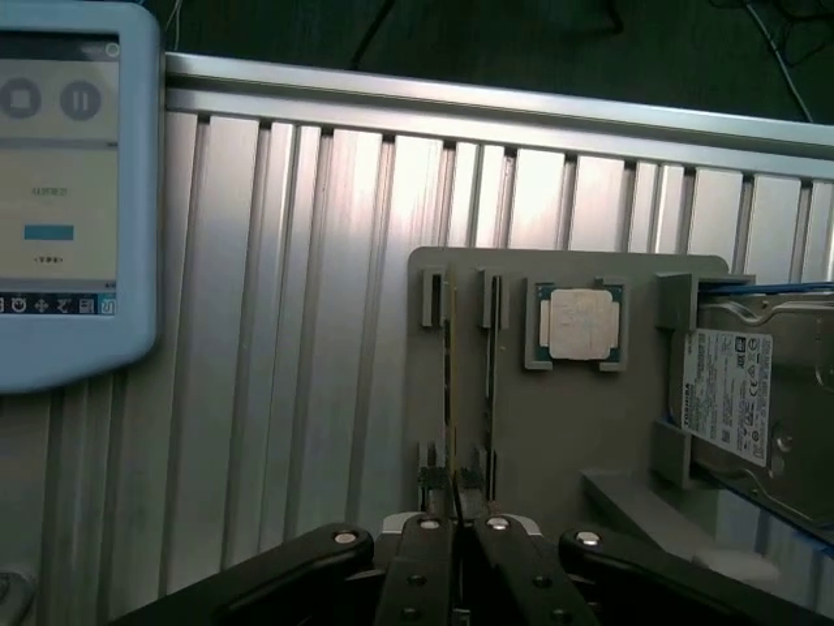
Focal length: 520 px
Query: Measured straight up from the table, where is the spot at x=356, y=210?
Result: 0.000 m
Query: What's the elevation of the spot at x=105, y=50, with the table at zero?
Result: 0.029 m
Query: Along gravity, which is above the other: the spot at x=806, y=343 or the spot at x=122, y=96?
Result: the spot at x=806, y=343
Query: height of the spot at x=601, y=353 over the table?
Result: 0.021 m
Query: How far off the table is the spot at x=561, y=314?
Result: 0.021 m
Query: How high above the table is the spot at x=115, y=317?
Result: 0.035 m
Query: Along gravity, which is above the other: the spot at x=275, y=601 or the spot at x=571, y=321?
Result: the spot at x=275, y=601
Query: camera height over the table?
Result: 0.334 m
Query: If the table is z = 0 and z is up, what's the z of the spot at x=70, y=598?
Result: 0.000 m
